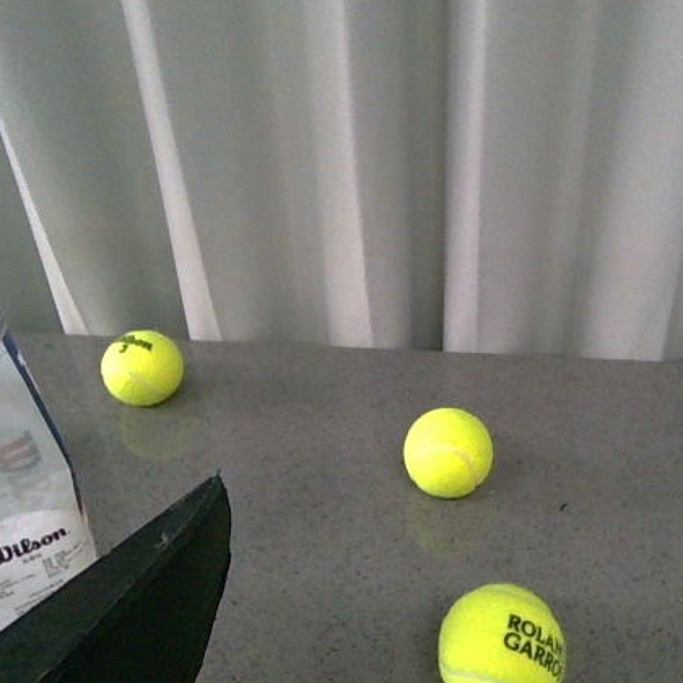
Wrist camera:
Operator: How far must the jaws travel forward to reach the level of the tennis ball seen at (503, 643) in cm? Just the number.
Robot: 13.2
Operator: How far forward of the tool tip is the can, along the tool axis in cm? Just the number.
Robot: 11.5
Operator: The gripper needs to line up with the tennis ball seen at (503, 643); what side-to-side move does that take in cm? Just the number. Use signs: + is right.
Robot: 2.5
Operator: Up or down in the image to point at the tennis ball seen at (503, 643)?
Robot: down
Operator: how much to move the arm left or right and up or down so it lines up with the can
Use cm. Just the number. Positive means right and up.
Robot: (-18.6, -12.6)
